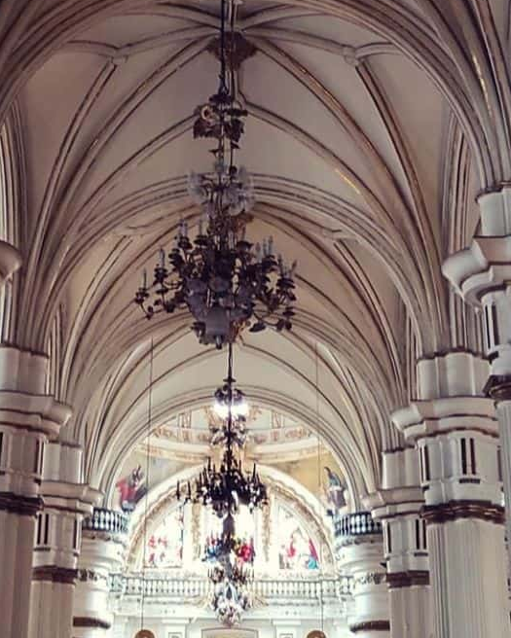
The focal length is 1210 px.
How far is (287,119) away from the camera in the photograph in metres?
18.4

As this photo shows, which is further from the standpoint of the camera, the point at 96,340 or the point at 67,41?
the point at 96,340

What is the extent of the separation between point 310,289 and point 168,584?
1560cm

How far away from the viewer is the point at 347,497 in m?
33.9

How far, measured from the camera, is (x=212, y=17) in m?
16.8

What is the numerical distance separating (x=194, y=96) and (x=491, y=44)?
21.0 ft

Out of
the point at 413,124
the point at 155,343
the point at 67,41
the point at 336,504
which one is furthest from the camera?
the point at 336,504

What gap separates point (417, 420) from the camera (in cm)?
1684

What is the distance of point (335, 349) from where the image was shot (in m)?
23.7

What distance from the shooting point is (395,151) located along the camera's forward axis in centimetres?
1707

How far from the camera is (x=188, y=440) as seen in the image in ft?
117

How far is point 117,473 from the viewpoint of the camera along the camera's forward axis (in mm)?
29433

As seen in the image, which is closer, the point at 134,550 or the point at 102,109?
the point at 102,109

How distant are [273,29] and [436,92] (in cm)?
246

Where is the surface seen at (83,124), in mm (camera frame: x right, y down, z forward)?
(-2445, -2766, 17135)

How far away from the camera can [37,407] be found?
16.5 meters

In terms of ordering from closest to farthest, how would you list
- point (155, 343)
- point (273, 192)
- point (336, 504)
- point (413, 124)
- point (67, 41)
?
point (67, 41)
point (413, 124)
point (273, 192)
point (155, 343)
point (336, 504)

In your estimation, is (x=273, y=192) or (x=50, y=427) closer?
(x=50, y=427)

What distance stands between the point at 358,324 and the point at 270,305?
11.6 m

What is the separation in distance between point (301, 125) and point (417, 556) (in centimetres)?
728

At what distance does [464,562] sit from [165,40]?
8.14 m

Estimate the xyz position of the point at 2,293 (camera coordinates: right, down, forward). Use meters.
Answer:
(-3.55, -0.36, 16.87)

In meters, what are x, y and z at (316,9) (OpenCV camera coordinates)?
(0.76, -3.87, 15.14)
